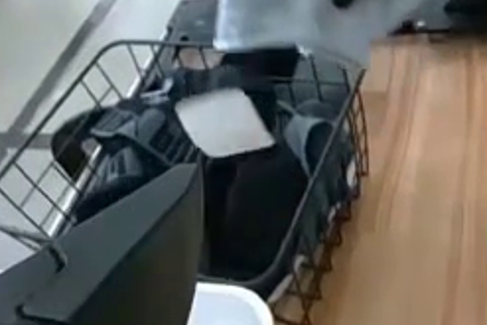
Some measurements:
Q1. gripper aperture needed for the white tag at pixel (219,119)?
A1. 6.0 centimeters

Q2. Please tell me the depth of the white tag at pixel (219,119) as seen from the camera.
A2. 50.1 centimeters

